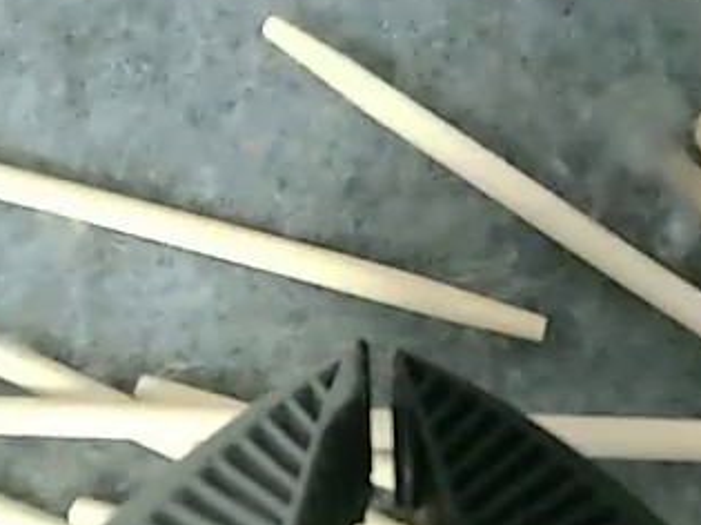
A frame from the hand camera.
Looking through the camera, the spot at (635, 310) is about 6.1 inches away.
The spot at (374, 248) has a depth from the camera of 6.3 inches.
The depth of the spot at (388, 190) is 6.4 inches.
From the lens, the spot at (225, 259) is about 6.4 inches away.
